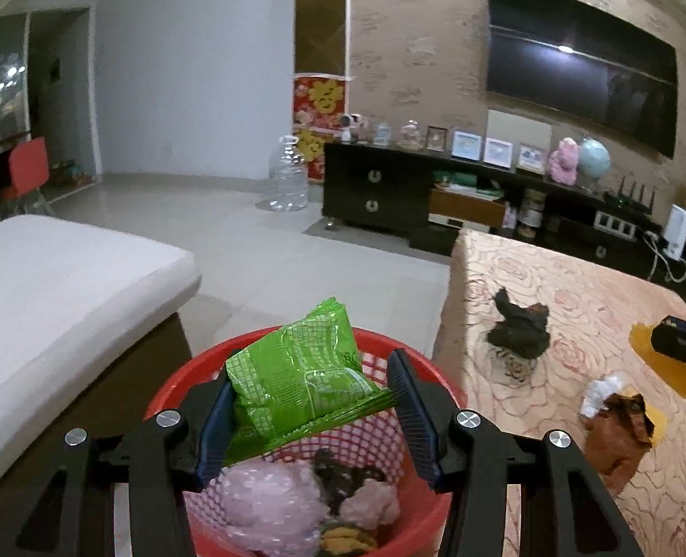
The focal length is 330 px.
estimated depth of the green packet at pixel (300, 375): 10.2 centimeters
farthest of the spot at pixel (316, 382) and the red basket at pixel (173, 385): the red basket at pixel (173, 385)
less depth (the spot at pixel (564, 345) vs the tan patterned wall at pixel (416, 32)): the spot at pixel (564, 345)
d_depth(the spot at pixel (539, 178), the spot at pixel (229, 471)): 95.8 centimeters
closer to camera (the spot at pixel (40, 281) vs the spot at pixel (51, 219)): the spot at pixel (40, 281)
Euclidean the tan patterned wall at pixel (416, 32)–the red basket at pixel (173, 385): 189.8 centimeters
